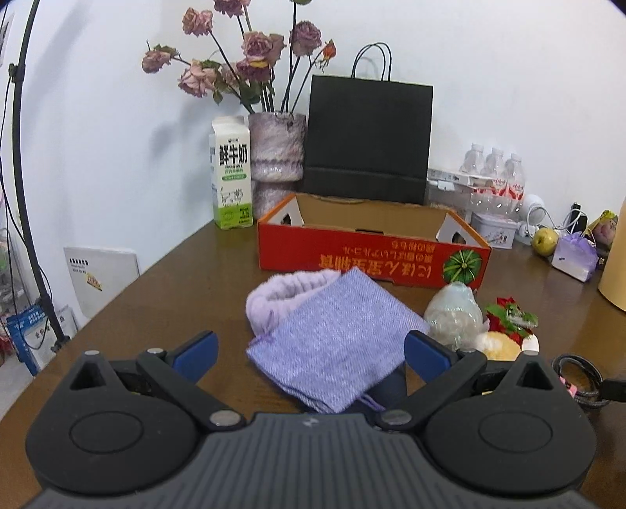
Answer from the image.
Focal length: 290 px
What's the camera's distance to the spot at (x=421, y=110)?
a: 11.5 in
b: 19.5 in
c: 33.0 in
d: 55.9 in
b: 19.5 in
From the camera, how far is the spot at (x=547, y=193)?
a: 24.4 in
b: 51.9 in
a: 24.4 in
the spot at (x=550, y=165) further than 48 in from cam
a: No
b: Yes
a: No
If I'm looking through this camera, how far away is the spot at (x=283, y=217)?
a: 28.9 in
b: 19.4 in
b: 19.4 in
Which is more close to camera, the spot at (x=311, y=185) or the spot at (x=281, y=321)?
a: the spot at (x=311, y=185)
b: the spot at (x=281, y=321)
b: the spot at (x=281, y=321)
